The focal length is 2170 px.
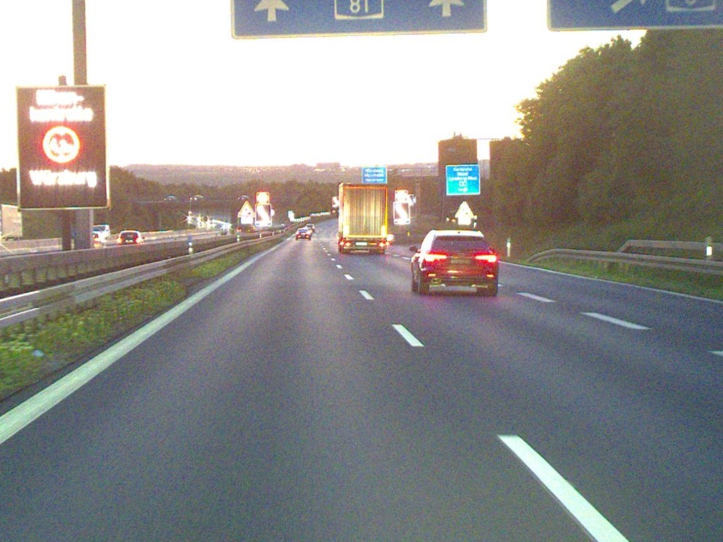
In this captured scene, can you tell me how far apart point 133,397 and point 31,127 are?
23.8 meters

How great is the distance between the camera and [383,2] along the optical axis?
4642 cm

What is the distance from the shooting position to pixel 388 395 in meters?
19.5

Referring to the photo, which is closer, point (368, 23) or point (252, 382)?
point (252, 382)

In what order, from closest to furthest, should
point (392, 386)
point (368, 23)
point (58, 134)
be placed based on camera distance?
point (392, 386) < point (58, 134) < point (368, 23)

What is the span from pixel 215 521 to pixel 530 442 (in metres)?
4.67

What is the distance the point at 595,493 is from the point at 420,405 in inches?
245

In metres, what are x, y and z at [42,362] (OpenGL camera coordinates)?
(-3.44, -0.97, -23.31)

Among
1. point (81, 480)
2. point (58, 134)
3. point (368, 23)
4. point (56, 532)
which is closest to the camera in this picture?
point (56, 532)

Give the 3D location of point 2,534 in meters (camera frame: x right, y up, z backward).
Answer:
(-1.79, -1.30, -10.75)

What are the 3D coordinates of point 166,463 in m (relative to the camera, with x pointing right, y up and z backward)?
(-1.27, -1.25, -14.12)

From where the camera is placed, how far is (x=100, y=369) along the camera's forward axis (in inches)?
900

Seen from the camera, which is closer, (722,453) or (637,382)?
(722,453)

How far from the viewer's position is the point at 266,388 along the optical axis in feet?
66.5

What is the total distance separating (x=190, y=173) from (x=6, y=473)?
29.5m

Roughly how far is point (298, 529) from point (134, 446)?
4280mm

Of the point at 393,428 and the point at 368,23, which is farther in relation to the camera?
the point at 368,23

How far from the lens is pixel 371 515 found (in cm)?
1141

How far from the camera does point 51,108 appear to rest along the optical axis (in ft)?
140

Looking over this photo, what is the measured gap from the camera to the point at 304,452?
14725mm

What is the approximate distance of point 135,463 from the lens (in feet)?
46.4

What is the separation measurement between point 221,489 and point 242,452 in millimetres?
2030

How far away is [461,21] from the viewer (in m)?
46.5
